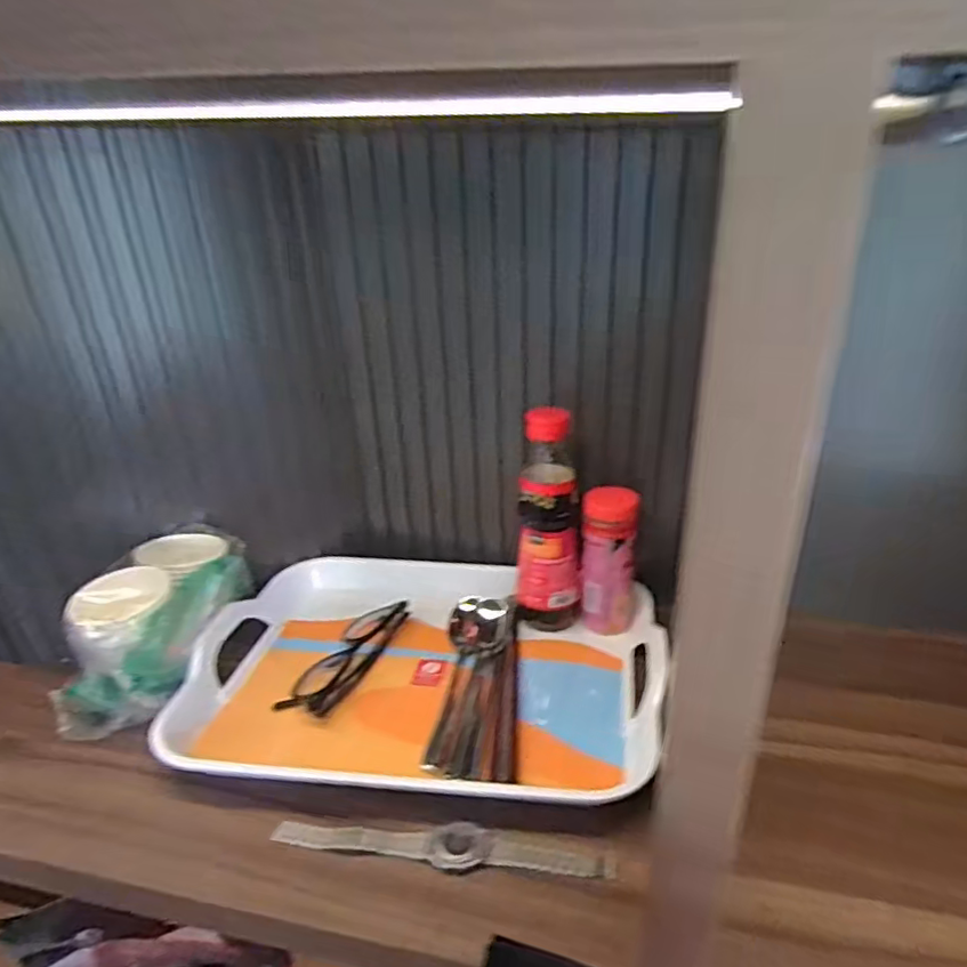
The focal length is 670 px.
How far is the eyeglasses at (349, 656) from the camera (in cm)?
56.0
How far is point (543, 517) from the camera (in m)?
0.555
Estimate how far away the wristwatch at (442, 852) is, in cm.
42.1
